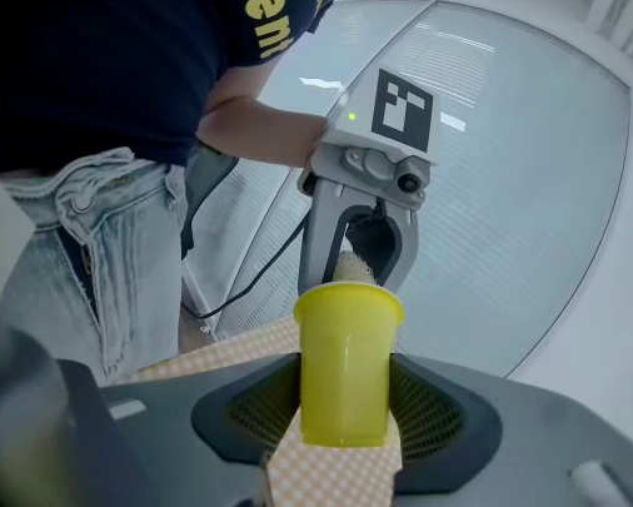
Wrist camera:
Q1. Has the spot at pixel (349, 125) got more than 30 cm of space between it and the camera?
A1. no

